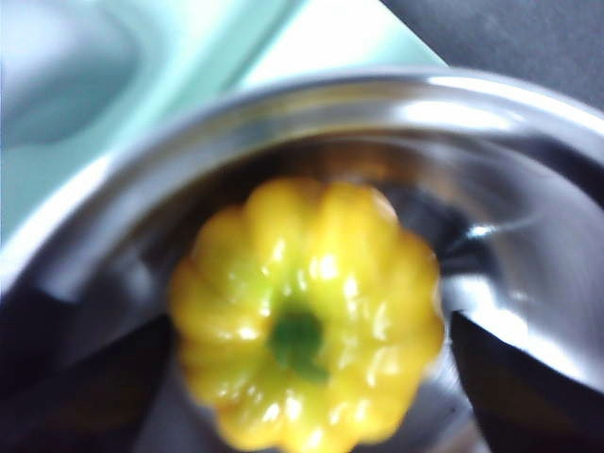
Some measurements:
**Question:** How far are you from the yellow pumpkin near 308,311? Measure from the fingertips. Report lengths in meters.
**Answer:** Approximately 0.027 meters

